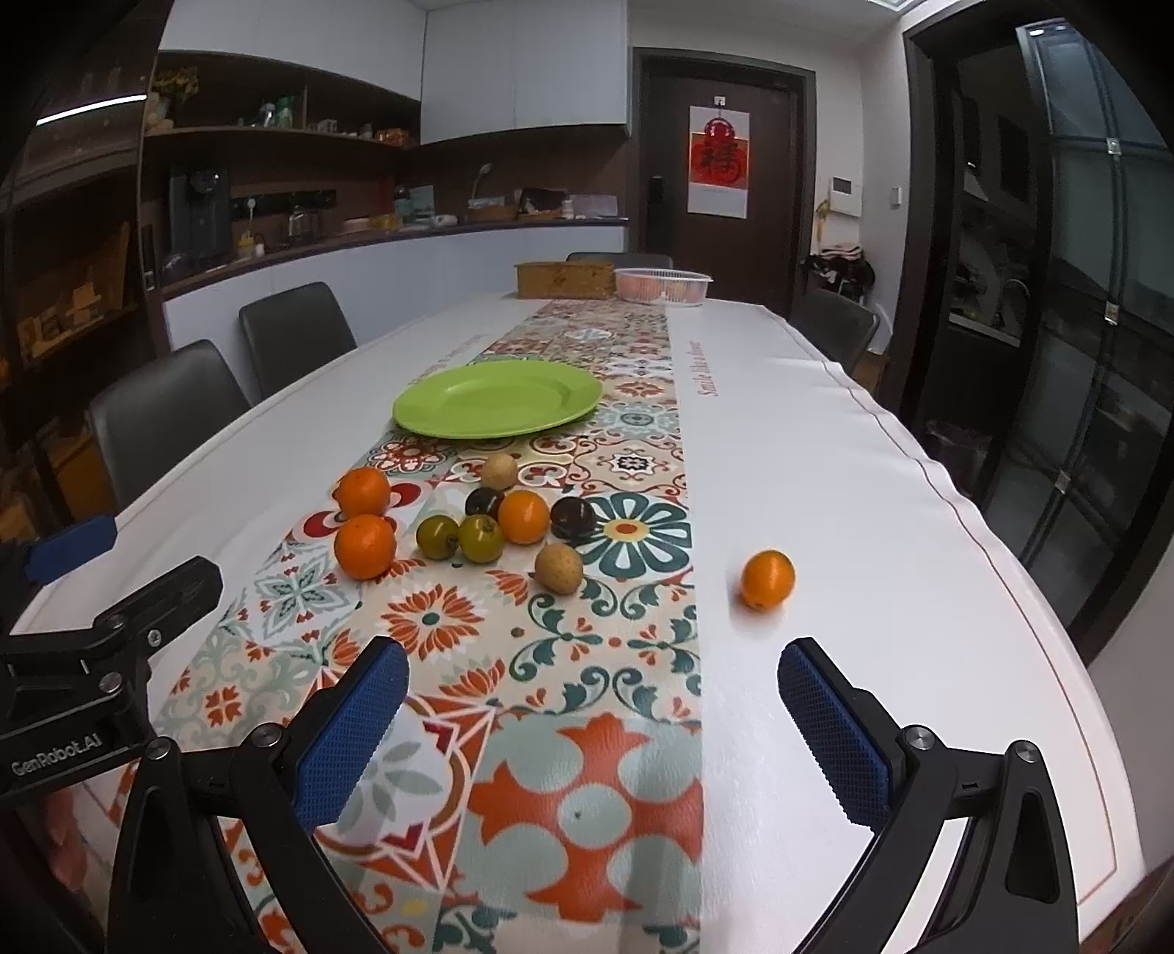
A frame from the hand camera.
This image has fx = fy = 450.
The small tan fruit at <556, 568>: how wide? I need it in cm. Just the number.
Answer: 2.8
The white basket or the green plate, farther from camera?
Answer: white basket
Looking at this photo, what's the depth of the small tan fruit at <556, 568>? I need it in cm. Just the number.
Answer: 24.0
